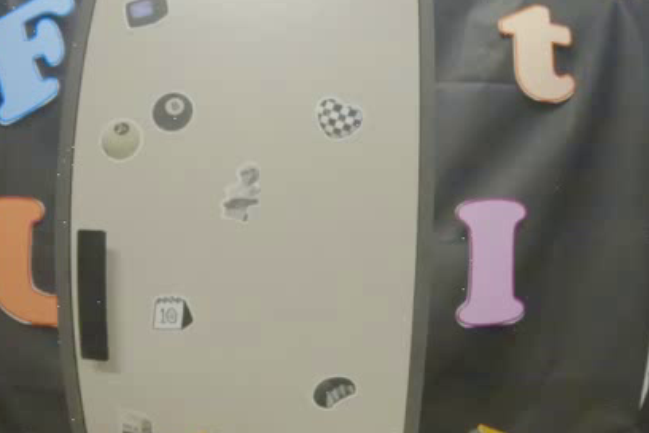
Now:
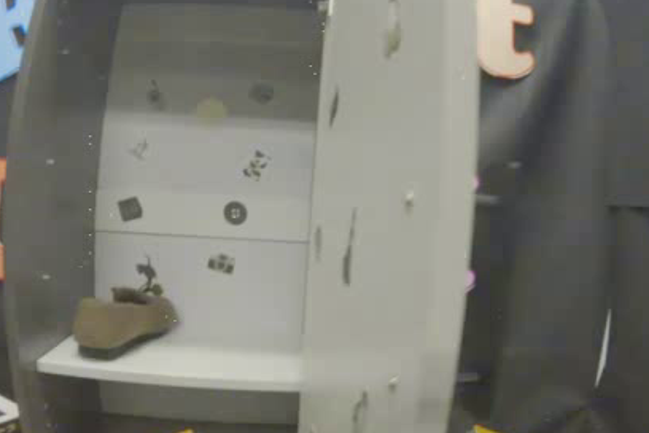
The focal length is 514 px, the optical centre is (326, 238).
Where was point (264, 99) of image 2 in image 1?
hidden
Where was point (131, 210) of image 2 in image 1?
hidden
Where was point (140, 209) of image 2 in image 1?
hidden
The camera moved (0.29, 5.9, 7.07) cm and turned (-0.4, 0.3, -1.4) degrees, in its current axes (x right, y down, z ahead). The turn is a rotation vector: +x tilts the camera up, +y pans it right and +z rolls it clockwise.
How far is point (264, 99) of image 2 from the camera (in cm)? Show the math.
In image 1: hidden, so can't triangulate
Estimated depth ≈ 84.2 cm
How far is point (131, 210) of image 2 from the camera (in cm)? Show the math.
In image 1: hidden, so can't triangulate
Estimated depth ≈ 82.0 cm
